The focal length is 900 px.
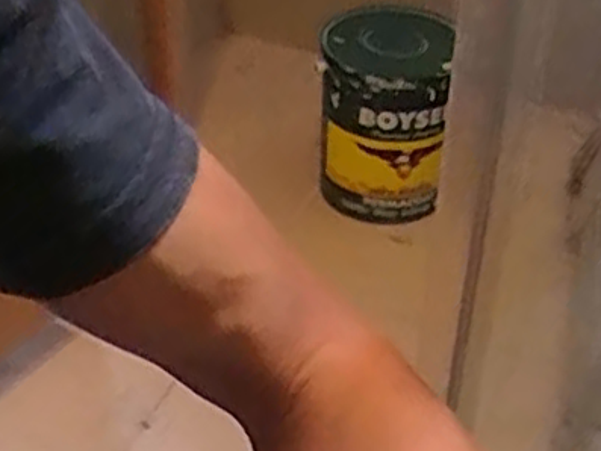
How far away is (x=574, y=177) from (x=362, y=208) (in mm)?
248

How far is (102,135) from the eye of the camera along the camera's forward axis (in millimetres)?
263

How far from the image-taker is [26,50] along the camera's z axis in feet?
0.813

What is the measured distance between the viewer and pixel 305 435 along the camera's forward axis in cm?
27.9

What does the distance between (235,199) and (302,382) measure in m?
0.064

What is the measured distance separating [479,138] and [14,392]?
62.9 cm

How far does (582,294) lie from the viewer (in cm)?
95.5

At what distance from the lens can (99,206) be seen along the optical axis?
25.4cm

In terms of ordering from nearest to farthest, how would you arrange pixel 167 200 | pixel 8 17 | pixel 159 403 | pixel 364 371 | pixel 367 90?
1. pixel 8 17
2. pixel 167 200
3. pixel 364 371
4. pixel 159 403
5. pixel 367 90

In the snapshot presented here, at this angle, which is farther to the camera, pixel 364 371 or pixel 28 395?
pixel 28 395

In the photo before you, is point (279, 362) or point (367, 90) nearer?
point (279, 362)

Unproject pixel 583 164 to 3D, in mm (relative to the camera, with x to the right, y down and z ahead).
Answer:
(300, -65, 945)

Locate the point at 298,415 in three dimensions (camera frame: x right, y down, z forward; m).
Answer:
(0.000, 0.060, 0.284)

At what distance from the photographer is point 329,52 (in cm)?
100.5

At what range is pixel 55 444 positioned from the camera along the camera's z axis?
2.866 feet

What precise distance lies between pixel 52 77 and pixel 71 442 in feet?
2.244

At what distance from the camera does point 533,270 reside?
1051 millimetres

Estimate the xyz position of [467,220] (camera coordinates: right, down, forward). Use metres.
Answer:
(0.229, -0.007, 1.231)

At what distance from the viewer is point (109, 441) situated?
866 millimetres

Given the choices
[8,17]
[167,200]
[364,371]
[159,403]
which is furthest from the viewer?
[159,403]

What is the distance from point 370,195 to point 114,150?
0.790 meters

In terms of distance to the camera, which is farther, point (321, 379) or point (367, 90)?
point (367, 90)
